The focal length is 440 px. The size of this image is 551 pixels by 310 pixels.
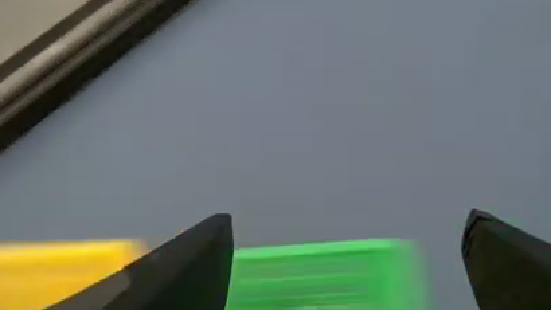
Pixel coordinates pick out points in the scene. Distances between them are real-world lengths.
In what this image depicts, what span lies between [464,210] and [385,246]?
0.244ft

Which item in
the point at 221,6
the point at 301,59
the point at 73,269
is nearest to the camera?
the point at 73,269

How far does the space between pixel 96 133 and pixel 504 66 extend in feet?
0.900

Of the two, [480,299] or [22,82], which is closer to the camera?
[480,299]

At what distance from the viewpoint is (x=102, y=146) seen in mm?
291

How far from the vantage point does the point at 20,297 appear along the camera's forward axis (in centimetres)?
23.0

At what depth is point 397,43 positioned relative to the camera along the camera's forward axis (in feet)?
0.979

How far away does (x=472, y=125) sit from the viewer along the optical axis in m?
0.262

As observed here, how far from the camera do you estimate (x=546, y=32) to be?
28.6cm

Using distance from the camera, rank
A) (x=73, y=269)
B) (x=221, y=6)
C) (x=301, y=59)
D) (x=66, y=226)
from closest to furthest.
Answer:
(x=73, y=269)
(x=66, y=226)
(x=301, y=59)
(x=221, y=6)

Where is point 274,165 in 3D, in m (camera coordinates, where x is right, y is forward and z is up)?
(0.000, 0.268, -0.007)

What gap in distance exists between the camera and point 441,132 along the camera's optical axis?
263mm

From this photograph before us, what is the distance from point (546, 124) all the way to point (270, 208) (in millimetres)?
177

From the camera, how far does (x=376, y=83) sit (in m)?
0.286

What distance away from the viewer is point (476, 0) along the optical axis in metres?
0.307

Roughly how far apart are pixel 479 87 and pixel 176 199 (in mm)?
204

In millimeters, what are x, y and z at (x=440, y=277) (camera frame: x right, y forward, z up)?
(88, 224, -65)

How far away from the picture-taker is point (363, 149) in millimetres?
265

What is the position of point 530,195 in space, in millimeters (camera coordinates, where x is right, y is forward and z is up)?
(146, 237, -23)

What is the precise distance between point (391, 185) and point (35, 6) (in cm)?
156.2

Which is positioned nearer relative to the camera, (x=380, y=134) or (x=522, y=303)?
(x=522, y=303)

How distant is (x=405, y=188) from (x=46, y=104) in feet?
0.799

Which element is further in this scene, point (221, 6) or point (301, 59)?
point (221, 6)
